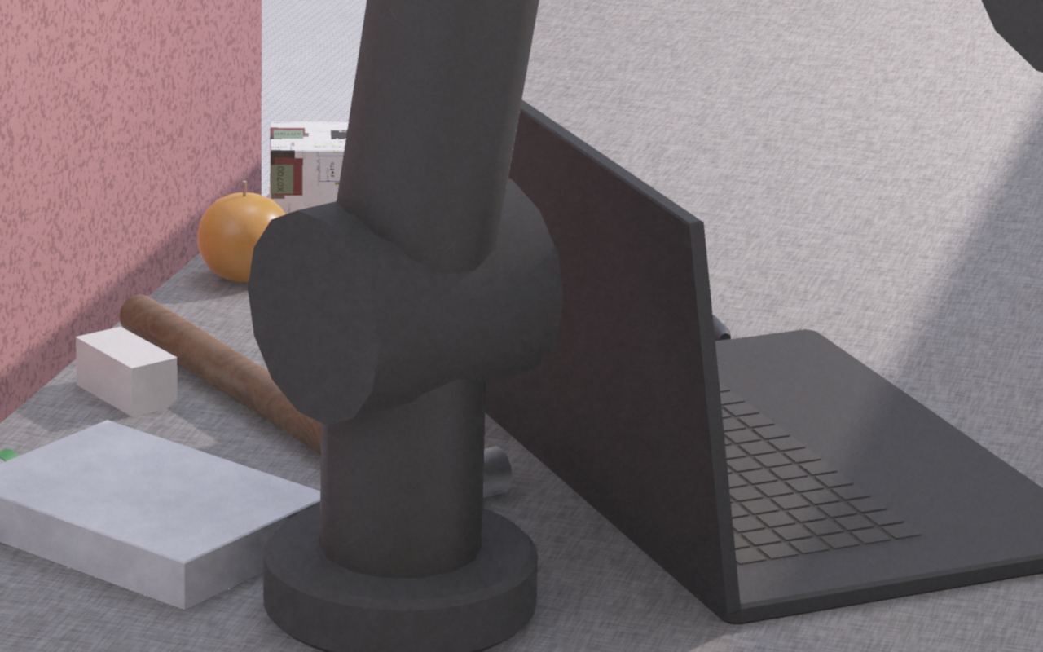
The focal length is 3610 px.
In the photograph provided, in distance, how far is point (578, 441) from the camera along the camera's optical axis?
200.4 centimetres

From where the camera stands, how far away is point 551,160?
1.93 metres

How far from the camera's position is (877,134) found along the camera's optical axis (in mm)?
2688

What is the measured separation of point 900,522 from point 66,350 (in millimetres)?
1267

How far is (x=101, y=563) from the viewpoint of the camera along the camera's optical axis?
1.90m

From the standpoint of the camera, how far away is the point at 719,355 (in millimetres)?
2210

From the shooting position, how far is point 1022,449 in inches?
83.18

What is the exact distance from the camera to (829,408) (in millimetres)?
2132

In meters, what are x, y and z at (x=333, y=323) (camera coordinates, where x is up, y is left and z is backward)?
(0.001, 0.092, -1.775)

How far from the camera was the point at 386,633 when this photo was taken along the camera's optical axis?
1.81 m

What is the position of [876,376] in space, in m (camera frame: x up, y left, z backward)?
(-0.031, -0.215, -2.184)

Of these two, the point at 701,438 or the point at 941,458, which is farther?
the point at 941,458

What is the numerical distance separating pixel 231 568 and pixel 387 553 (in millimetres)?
108

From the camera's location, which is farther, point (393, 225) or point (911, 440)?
point (911, 440)

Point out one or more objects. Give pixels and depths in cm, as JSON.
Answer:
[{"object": "box", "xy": [145, 512], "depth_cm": 192.1}, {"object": "block", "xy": [126, 371], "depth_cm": 211.6}]

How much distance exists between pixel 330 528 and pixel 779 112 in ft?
3.20

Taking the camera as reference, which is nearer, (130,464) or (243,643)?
(243,643)

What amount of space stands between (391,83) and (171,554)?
0.30 m
